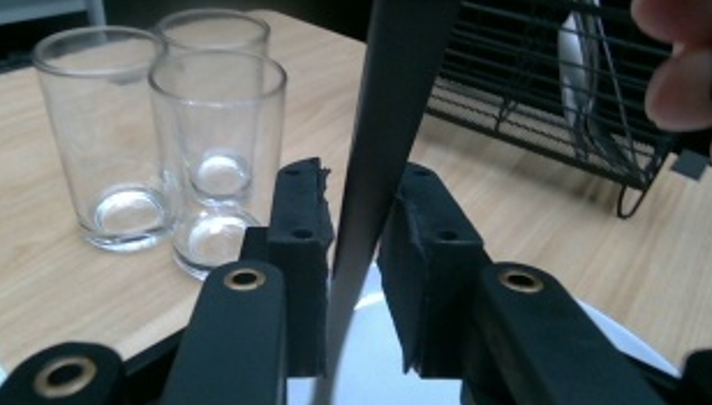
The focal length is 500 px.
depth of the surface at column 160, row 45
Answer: 0.244 m.
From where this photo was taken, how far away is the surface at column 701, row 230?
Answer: Roughly 0.367 m.
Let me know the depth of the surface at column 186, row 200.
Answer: Estimated at 0.232 m.
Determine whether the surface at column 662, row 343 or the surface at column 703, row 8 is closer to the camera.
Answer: The surface at column 703, row 8 is closest.
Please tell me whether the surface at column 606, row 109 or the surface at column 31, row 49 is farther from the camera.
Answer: Looks like the surface at column 31, row 49.
